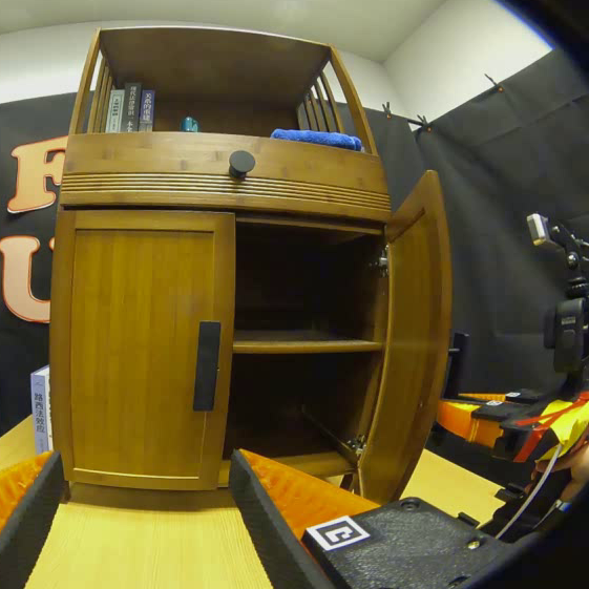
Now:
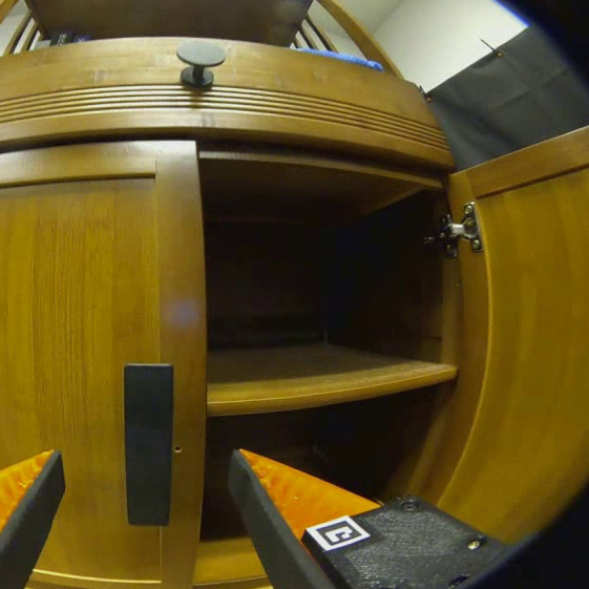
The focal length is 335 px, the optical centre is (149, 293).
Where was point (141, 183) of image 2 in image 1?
[206, 235]
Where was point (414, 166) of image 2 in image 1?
[361, 222]
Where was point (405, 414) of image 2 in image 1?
[356, 374]
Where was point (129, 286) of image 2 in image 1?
[199, 286]
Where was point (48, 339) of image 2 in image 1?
[158, 310]
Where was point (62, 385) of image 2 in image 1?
[163, 333]
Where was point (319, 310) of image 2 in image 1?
[309, 305]
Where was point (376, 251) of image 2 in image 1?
[344, 268]
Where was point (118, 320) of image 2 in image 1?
[193, 302]
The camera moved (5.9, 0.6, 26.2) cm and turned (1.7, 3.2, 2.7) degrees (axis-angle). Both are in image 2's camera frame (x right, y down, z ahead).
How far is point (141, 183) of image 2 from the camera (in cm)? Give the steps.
Same point in image 1: (206, 235)
Lens distortion: too large to triangulate
Estimated depth ≈ 23.7 cm
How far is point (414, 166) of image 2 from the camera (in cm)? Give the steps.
Same point in image 1: (361, 222)
Lens distortion: too large to triangulate
Estimated depth ≈ 23.4 cm
